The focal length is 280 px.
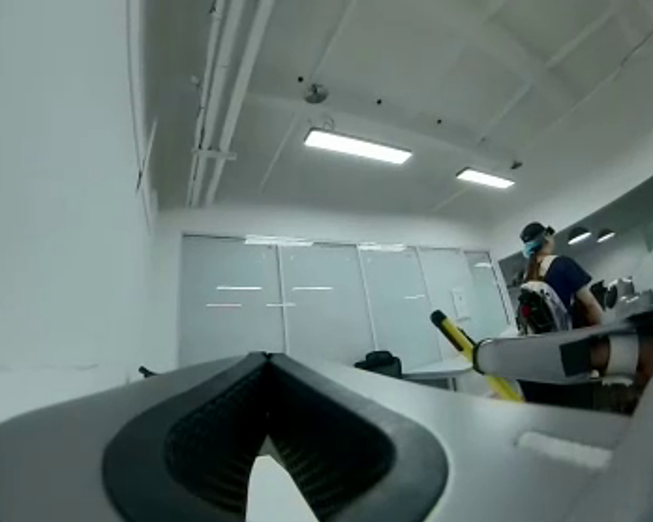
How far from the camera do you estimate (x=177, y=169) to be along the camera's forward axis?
270.9 centimetres

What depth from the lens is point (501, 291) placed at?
4784mm

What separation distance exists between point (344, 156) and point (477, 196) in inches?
126.43

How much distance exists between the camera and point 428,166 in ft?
13.422

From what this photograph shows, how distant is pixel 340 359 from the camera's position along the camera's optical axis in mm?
2944

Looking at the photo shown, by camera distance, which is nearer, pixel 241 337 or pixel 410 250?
pixel 241 337

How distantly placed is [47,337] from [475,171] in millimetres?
3962

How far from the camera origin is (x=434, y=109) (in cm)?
326.1

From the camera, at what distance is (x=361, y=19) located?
80.63 inches

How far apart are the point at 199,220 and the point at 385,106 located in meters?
2.505

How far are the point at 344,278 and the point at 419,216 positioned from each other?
183.4 cm

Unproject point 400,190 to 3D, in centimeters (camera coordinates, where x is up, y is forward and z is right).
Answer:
(106.0, 432.1, 116.2)

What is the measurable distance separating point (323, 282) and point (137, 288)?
1.950 m

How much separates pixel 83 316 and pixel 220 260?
6.759 ft

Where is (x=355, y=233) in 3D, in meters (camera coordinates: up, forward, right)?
(0.338, 3.597, 0.370)

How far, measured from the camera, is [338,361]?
292.5cm

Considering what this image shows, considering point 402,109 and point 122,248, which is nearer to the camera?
point 122,248

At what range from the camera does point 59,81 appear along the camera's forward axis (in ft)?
1.091

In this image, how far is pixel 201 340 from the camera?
2.361m

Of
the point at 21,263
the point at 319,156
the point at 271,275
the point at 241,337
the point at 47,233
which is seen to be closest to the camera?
the point at 21,263

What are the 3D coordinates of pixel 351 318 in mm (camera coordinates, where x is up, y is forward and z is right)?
(-629, 3167, 284)

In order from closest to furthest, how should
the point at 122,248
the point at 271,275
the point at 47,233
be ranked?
1. the point at 47,233
2. the point at 122,248
3. the point at 271,275
